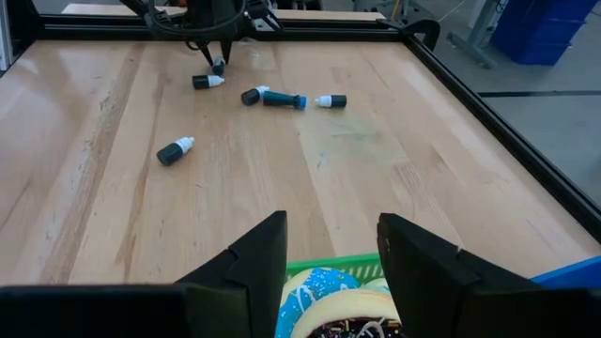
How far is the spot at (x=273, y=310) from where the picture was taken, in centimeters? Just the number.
8.2

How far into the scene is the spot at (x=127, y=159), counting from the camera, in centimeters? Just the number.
35.9

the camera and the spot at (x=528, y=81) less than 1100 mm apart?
nope

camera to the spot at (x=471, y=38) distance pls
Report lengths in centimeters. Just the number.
284.1

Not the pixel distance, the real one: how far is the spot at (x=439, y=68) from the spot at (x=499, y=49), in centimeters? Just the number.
296.6

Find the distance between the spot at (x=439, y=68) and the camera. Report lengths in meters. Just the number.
0.584

